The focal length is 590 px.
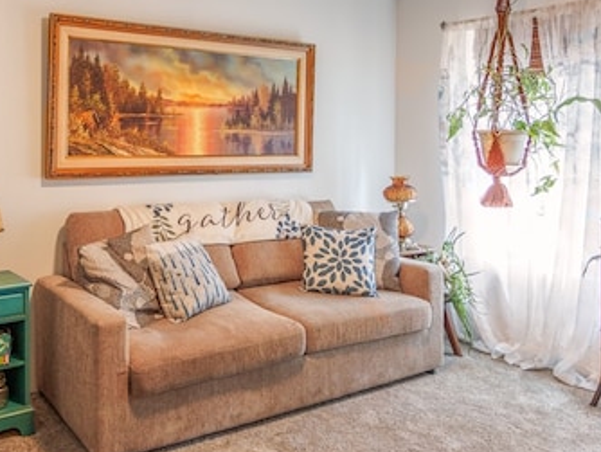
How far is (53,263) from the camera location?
3085 mm

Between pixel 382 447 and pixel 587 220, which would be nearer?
pixel 382 447

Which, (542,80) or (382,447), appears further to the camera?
(542,80)

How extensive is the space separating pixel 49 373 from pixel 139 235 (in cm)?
83

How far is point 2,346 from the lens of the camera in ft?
8.51

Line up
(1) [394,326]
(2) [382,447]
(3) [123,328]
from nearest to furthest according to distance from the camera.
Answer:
(3) [123,328] → (2) [382,447] → (1) [394,326]

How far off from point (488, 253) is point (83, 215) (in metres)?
2.62

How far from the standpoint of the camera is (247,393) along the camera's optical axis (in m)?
2.86

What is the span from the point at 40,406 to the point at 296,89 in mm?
2472

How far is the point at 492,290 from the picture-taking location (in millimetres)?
4190

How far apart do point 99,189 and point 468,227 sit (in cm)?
247

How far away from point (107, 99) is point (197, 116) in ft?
1.98

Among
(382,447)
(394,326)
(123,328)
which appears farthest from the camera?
(394,326)

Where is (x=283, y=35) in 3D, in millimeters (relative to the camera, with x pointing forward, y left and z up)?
(3914, 119, 1296)

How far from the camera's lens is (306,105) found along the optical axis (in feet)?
13.3

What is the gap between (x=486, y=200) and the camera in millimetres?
3710

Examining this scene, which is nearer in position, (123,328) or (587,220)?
(123,328)

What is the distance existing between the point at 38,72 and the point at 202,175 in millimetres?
1183

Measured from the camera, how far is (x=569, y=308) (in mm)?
3825

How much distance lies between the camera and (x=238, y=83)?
3.68m

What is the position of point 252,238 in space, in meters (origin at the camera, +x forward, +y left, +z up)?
(3.63, 0.30, -0.07)

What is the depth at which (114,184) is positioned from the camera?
3258mm

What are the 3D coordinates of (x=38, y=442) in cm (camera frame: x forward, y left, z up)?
(263, 117, -96)
